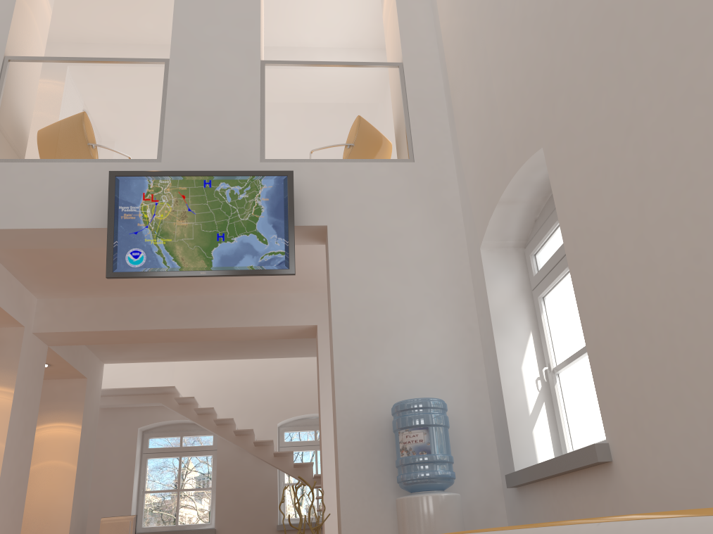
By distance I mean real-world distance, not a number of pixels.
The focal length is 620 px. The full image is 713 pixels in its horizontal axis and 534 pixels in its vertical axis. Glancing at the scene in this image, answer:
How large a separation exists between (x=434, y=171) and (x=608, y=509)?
10.4 feet

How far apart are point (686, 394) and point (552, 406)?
6.67 ft

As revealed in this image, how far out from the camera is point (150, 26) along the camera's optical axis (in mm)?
8164

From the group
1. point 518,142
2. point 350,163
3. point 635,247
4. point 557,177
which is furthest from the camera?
point 350,163

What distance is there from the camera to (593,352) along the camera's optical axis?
2.96m

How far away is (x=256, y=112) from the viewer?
17.7 ft

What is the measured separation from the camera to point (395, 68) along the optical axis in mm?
5763

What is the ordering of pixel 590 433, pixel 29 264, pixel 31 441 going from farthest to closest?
pixel 31 441 → pixel 29 264 → pixel 590 433

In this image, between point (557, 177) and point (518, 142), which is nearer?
point (557, 177)

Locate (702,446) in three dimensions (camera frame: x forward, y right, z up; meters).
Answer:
(2.19, 1.21, -0.63)

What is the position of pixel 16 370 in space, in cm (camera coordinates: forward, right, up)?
(651, -355, -108)

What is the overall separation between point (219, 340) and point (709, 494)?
20.0 ft

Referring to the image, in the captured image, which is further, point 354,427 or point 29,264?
point 29,264

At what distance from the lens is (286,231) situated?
4786mm

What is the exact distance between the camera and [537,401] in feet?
13.9

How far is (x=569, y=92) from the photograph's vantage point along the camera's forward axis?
3169 mm

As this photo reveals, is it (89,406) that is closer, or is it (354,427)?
(354,427)

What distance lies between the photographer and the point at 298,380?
1092cm

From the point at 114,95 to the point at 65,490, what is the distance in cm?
546

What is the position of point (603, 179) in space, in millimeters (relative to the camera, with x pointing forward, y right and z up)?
(2838, 1123, 400)

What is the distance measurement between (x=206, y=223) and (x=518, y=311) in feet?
7.90

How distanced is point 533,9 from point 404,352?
2.45 metres

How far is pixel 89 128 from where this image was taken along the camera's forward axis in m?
5.20
